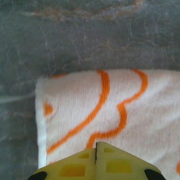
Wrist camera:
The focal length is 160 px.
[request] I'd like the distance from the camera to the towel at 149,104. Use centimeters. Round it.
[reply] That's 14 centimeters.
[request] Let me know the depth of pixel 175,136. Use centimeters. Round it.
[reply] Pixel 175,136 sits about 15 centimeters away.
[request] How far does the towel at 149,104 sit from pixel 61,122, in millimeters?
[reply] Roughly 78 millimeters in a straight line.
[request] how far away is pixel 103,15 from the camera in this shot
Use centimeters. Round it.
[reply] The camera is 13 centimeters from pixel 103,15.
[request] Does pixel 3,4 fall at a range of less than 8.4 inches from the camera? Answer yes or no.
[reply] Yes.
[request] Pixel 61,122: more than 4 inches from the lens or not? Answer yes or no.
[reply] Yes.
